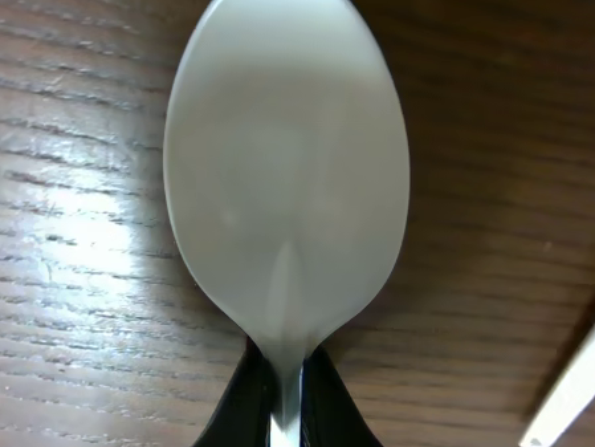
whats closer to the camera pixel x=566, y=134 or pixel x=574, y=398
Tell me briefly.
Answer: Pixel x=566, y=134 is closest.
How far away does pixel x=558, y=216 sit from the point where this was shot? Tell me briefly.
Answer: 8.6 centimetres from the camera.
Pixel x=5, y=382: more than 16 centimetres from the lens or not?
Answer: No
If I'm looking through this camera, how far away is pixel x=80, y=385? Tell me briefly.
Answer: It's about 9.4 centimetres away.
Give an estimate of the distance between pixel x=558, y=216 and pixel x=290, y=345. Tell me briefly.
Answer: Looks like 5.8 centimetres.
